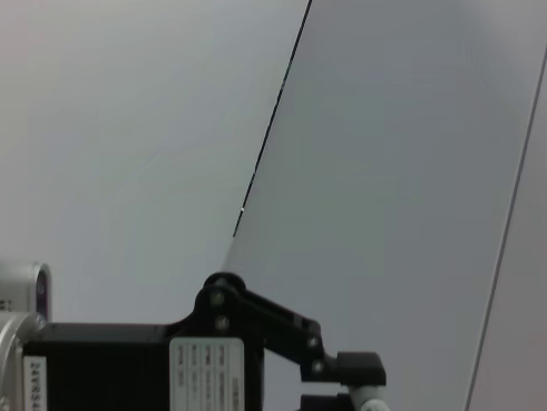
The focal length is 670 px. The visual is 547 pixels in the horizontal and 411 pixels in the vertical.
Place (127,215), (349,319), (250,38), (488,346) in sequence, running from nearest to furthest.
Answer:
1. (488,346)
2. (349,319)
3. (127,215)
4. (250,38)

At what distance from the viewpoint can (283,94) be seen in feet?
3.189

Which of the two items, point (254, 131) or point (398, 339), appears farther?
point (254, 131)

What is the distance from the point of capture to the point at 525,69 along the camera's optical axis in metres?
0.691

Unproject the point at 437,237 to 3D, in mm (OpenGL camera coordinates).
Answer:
(165, -32, -690)

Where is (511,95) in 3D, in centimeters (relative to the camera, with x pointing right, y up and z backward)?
(24.0, 11.1, -69.1)

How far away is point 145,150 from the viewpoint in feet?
2.755

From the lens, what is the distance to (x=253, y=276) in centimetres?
87.0

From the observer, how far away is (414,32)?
32.34 inches

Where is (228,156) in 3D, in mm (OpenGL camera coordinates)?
(-61, 67, -920)

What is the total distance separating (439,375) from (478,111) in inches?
10.73

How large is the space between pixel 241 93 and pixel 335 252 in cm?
28.2

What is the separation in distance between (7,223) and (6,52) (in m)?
0.187

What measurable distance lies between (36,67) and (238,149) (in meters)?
0.294

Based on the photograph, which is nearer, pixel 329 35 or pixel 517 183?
pixel 517 183

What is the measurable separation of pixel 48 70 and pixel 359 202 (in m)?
0.386

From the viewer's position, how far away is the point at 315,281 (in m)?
0.788

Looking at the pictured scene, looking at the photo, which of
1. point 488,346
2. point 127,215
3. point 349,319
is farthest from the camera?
point 127,215

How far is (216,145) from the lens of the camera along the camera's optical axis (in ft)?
2.974

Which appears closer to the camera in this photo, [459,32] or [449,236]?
[449,236]

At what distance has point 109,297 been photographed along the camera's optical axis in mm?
816

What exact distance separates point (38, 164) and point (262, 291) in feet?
1.014

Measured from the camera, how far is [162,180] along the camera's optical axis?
856mm
